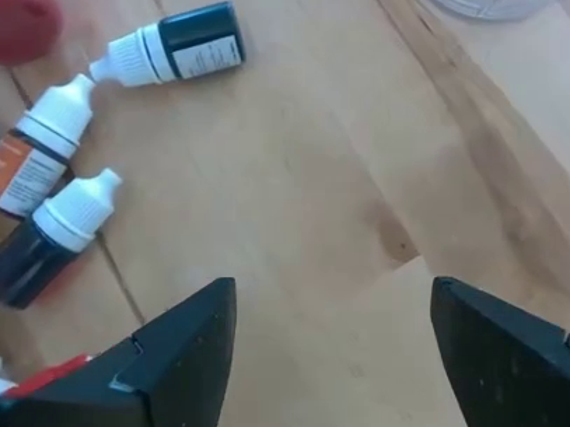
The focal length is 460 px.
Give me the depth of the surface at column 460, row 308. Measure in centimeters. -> 9.0cm
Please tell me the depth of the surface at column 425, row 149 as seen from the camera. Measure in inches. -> 5.9in
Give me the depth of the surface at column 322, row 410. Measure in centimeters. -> 13.9cm
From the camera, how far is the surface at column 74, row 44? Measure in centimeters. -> 16.0cm
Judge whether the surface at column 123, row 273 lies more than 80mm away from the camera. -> yes
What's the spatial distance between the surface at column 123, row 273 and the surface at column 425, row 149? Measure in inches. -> 4.2in
